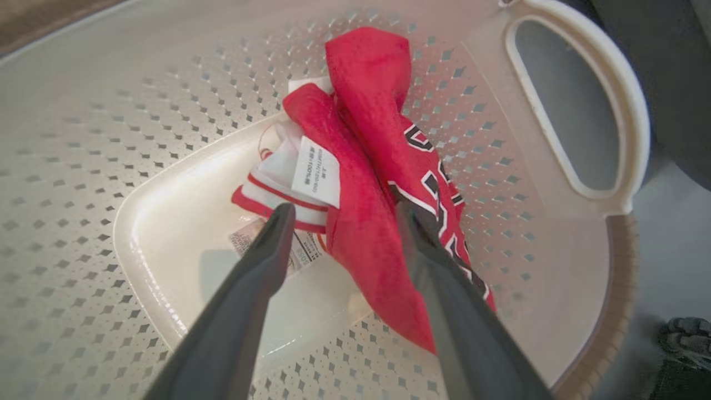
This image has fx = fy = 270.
Operator: The spot at pixel [656, 154] vs the basket at [110, 138]: is the first one nearer the camera?
Robot: No
Operator: Looking at this photo, what's the depth of the clothing at [367, 166]?
Robot: Roughly 137 millimeters from the viewpoint.
Operator: Tell me: the spot at pixel [373, 171] or the spot at pixel [133, 270], which is nearer the camera?
Robot: It looks like the spot at pixel [373, 171] is nearer.
Operator: Does the camera see the spot at pixel [619, 185] from a shorter distance than the spot at pixel [65, 249]?
Robot: Yes
Operator: distance from camera to the spot at pixel [239, 14]?
Robot: About 120 millimeters from the camera.
Operator: What distance separates the spot at pixel [145, 36] from the camera?
Robot: 106 millimeters or so.
Operator: how far apart the clothing at [367, 166] and the spot at pixel [65, 249]
Robot: Best guess: 194 millimeters.
Operator: Tell me how far it is between the spot at pixel [373, 171] and the spot at pixel [656, 154].
Robot: The distance is about 389 millimeters.
